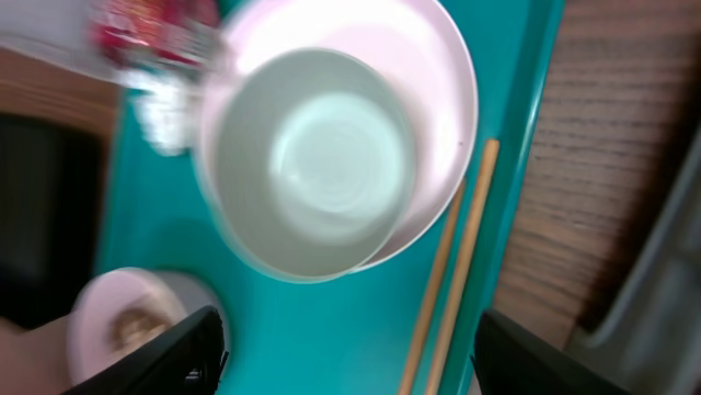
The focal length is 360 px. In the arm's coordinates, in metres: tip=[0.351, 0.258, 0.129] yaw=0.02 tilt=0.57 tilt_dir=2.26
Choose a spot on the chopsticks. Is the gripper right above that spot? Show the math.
Chopsticks: at (457, 286)
Spot straight below the gripper: (426, 257)
Error right in the image ≈ 0.018 m
Error up in the image ≈ -0.015 m
Image right, in the arm's axes = (cos(yaw), sin(yaw)) = (cos(0.02), sin(0.02)) = (1.000, 0.020)
Image up, in the arm's axes = (-sin(yaw), cos(yaw)) = (-0.020, 1.000)
Move = error right * image right + error up * image up = 0.018 * (1.000, 0.020) + (-0.015) * (-0.020, 1.000) = (0.018, -0.015) m
New position = tip + move = (0.351, 0.258) + (0.018, -0.015) = (0.369, 0.243) m
Distance to move = sqrt(0.018^2 + (-0.015)^2) = 0.023 m
Lined up (within 0.02 m)? 0.023 >= 0.02, so no
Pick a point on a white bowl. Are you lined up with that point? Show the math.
White bowl: at (319, 155)
Spot straight below the gripper: (426, 257)
Error right in the image ≈ -0.070 m
Error up in the image ≈ 0.063 m
Image right, in the arm's axes = (cos(yaw), sin(yaw)) = (cos(0.02), sin(0.02)) = (1.000, 0.020)
Image up, in the arm's axes = (-sin(yaw), cos(yaw)) = (-0.020, 1.000)
Move = error right * image right + error up * image up = -0.070 * (1.000, 0.020) + 0.063 * (-0.020, 1.000) = (-0.071, 0.062) m
New position = tip + move = (0.351, 0.258) + (-0.071, 0.062) = (0.280, 0.320) m
Distance to move = sqrt((-0.071)^2 + 0.062^2) = 0.094 m
Lined up (within 0.02 m)? 0.094 >= 0.02, so no
